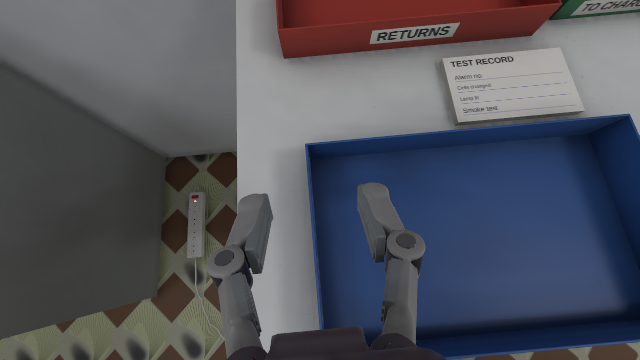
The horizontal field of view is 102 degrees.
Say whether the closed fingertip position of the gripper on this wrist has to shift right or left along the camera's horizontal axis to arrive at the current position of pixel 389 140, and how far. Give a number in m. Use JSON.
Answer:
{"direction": "right", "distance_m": 0.064}

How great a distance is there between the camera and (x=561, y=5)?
28.2cm

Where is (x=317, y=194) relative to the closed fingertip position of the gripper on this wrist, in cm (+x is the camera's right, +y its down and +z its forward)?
(0.0, -0.1, 13.0)

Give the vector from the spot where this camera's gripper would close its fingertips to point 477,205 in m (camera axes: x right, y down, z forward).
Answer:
(0.149, 0.009, 0.124)

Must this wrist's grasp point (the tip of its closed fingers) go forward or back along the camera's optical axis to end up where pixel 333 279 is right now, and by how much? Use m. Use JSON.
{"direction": "forward", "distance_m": 0.110}

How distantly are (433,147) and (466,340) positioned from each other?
0.546 feet

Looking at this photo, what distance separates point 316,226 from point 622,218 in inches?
10.86

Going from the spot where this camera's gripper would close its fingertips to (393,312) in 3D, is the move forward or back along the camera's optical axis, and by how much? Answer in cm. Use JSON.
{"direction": "back", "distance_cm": 4.5}

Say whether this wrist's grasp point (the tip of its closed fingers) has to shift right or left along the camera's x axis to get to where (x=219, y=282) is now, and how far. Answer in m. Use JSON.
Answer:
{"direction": "left", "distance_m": 0.032}

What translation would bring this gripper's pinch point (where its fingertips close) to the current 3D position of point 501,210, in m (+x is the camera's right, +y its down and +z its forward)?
(0.171, 0.013, 0.122)

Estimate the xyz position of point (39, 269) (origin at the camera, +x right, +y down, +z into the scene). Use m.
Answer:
(-0.666, 0.213, 0.619)

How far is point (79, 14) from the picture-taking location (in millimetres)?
487

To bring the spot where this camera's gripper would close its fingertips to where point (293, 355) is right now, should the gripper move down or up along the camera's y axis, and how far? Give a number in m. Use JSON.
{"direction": "down", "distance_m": 0.023}

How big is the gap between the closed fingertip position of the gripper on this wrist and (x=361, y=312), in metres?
0.15

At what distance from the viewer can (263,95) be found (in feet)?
0.93

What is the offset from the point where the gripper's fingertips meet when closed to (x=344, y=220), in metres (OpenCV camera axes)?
(0.025, 0.023, 0.123)

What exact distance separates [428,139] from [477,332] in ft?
0.55

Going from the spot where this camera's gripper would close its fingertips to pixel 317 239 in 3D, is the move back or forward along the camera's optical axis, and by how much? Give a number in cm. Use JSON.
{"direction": "forward", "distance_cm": 12.0}

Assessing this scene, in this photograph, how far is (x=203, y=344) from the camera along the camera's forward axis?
98.2 cm

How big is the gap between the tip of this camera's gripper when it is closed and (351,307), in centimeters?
14.4
